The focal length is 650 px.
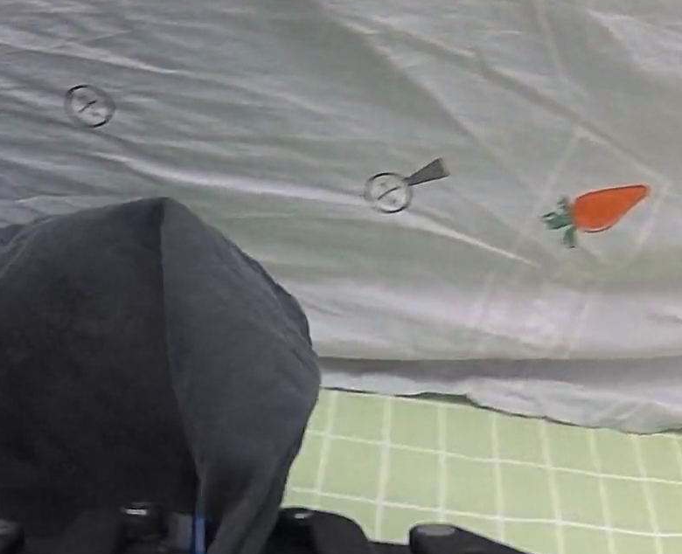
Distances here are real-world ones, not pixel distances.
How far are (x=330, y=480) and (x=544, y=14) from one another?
0.302 m

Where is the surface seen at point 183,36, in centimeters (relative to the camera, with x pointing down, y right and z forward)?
(-13.8, -8.5, 34.4)

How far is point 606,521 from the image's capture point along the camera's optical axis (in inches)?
14.74

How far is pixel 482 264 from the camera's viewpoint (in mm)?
430

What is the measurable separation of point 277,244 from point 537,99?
18.9 cm

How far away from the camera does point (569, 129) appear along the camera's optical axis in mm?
380

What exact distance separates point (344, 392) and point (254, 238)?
0.403ft

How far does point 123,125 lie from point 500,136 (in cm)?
22.9

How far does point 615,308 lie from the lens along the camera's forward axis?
0.439 m

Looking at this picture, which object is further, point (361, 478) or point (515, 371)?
point (515, 371)

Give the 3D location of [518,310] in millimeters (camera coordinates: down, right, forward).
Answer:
(22, 124, 442)

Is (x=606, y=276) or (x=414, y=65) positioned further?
(x=606, y=276)

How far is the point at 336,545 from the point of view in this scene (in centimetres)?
8.7

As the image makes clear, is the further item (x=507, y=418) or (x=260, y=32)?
(x=507, y=418)

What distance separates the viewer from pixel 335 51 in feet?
1.160

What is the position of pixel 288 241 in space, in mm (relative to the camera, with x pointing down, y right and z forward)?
(-23, -34, 420)

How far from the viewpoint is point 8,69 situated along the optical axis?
35.6 centimetres

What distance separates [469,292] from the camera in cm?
43.9

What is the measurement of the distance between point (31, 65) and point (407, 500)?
35.2 centimetres

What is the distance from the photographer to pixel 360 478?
1.264ft

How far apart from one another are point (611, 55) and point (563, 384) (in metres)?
0.232
